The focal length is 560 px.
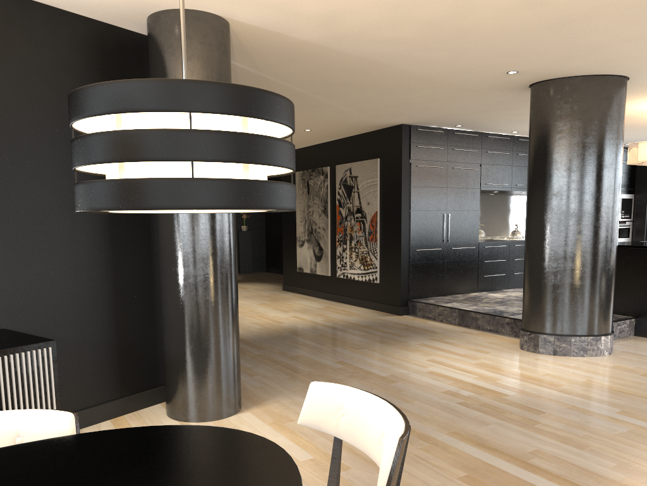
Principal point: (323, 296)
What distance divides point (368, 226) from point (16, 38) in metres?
5.93

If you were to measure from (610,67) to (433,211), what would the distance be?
3.49 m

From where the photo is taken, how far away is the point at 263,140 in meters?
1.23

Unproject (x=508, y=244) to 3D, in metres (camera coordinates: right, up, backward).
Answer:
(3.07, 0.86, -9.24)

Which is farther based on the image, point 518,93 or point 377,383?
point 518,93

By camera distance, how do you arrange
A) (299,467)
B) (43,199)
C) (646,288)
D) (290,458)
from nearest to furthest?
(290,458) → (299,467) → (43,199) → (646,288)

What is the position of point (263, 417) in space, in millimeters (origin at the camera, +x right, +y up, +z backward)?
(-433, -866, -4006)

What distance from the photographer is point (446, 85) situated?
18.6 ft

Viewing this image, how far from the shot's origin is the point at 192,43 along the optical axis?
3.58 meters

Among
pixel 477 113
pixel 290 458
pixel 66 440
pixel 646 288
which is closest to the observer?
pixel 290 458

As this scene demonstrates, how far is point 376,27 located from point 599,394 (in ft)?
10.8

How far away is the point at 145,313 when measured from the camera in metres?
4.19

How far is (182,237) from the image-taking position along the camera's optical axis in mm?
3744

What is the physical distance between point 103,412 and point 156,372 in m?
0.51

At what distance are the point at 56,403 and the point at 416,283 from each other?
5.99 metres

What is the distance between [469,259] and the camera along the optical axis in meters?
8.80

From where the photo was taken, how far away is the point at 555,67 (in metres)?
5.02

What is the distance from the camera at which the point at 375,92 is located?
19.4 ft

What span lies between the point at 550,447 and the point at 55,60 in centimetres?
391

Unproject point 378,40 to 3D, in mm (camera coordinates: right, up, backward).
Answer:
(412, 1931, -4208)

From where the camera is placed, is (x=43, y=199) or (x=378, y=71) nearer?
(x=43, y=199)

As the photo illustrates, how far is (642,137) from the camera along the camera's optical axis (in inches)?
373

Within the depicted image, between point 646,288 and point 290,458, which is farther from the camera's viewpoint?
point 646,288
